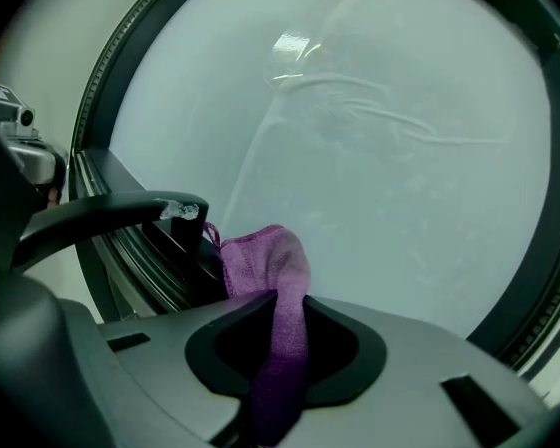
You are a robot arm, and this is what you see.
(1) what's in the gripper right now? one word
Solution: Cloth
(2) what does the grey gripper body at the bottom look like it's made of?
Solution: Probably hard plastic
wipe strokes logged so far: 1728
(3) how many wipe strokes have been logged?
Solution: 1728 strokes
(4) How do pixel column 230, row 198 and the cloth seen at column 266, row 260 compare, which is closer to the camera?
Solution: cloth seen at column 266, row 260
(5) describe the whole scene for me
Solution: A grey and black gripper holds a purple cloth in front of a large pale, shiny surface. The surface has light streaks and a bright reflection near the top. Dark edging shows around the sides of the wide-angle view.
